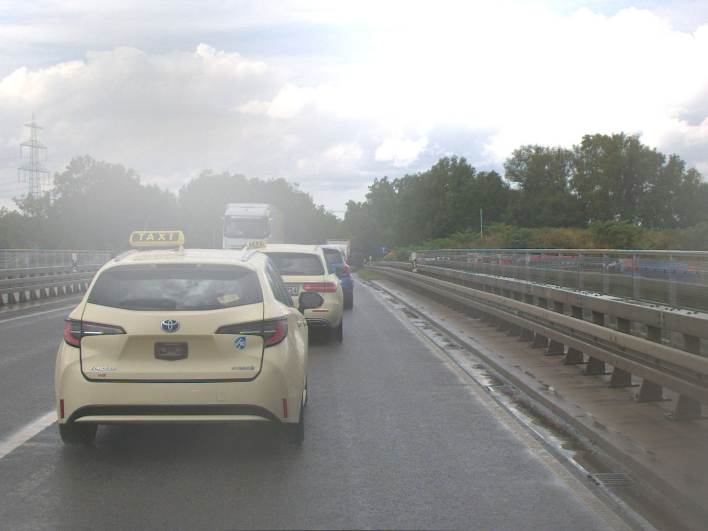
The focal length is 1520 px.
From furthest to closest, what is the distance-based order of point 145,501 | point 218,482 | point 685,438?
point 685,438
point 218,482
point 145,501

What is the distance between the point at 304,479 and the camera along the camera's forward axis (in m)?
9.91

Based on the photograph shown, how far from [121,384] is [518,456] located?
2.82 meters

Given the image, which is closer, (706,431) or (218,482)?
(218,482)

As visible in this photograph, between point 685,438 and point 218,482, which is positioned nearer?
point 218,482

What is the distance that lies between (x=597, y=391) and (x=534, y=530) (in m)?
6.43

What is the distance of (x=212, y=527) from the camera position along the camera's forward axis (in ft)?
26.4

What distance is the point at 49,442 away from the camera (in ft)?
34.5

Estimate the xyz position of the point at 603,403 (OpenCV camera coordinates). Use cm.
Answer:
(222, 122, 1354)

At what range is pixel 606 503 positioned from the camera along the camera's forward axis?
8838 mm

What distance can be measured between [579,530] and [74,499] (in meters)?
3.70

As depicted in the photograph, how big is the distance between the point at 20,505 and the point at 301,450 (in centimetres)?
202

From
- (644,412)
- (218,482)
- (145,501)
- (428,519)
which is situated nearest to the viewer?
(428,519)

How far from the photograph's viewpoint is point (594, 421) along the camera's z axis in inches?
482

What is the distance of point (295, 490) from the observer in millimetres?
9932

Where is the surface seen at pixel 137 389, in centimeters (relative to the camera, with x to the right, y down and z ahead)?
(-143, 82, 1001)

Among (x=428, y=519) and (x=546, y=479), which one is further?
(x=546, y=479)

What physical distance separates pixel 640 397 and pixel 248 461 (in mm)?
4672

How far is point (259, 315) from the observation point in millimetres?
10114

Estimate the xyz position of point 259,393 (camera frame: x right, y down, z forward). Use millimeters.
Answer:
(-617, 837, 9960)

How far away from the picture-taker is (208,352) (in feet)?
32.6

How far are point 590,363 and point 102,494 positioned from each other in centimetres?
850

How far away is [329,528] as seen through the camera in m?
8.01
